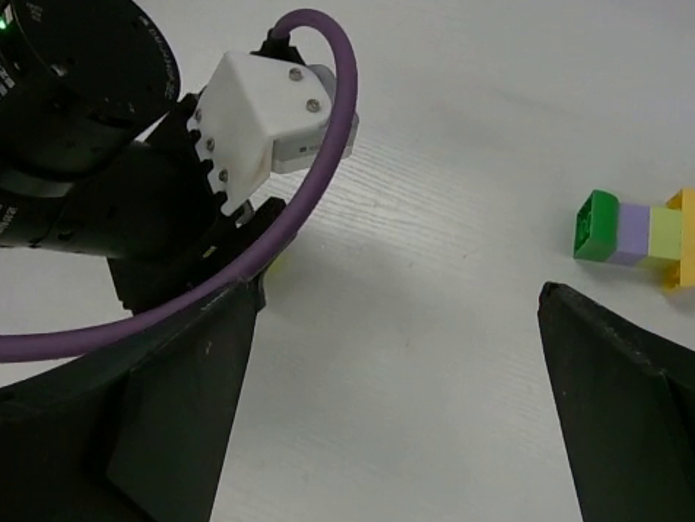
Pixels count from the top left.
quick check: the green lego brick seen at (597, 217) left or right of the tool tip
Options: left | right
right
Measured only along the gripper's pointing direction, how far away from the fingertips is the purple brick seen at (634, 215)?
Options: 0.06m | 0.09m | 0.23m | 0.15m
0.15m
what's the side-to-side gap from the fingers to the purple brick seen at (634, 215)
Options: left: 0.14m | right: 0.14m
right: 0.14m
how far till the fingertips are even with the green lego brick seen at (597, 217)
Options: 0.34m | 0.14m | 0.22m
0.14m
